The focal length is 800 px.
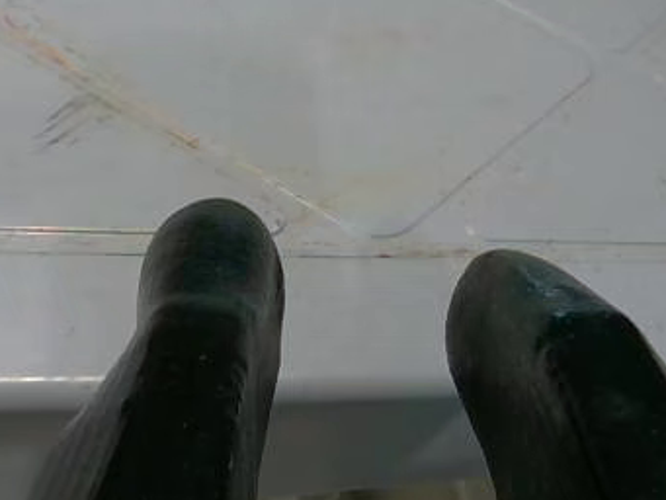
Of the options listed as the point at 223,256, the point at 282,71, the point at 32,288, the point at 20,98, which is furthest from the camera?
the point at 282,71

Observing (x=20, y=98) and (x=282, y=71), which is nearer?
(x=20, y=98)

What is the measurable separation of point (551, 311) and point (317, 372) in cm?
6.1

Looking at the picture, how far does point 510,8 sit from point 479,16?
0.045 ft

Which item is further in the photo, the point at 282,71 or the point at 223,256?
the point at 282,71

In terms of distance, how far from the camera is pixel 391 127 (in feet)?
0.60

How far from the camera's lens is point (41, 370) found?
125 mm

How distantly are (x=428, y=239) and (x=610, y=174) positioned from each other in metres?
0.06

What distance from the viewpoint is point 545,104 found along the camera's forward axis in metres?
0.20

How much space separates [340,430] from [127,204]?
0.06 metres

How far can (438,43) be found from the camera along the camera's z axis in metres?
0.21

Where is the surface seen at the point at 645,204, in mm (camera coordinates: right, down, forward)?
(72, -11, 185)

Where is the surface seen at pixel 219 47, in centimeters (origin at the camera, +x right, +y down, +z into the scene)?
(-2.7, -4.8, 18.7)

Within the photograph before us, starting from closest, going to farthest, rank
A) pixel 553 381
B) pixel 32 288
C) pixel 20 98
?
pixel 553 381, pixel 32 288, pixel 20 98

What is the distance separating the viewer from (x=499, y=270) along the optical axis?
0.10 metres

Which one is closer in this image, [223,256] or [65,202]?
[223,256]

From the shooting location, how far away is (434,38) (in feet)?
0.69

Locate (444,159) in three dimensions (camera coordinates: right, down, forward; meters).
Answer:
(0.025, -0.020, 0.179)

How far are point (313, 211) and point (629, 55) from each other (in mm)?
123

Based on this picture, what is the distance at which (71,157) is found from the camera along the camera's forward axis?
155 millimetres

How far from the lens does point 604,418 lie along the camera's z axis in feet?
0.22

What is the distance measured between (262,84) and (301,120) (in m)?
0.01

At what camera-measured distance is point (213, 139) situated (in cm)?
16.7
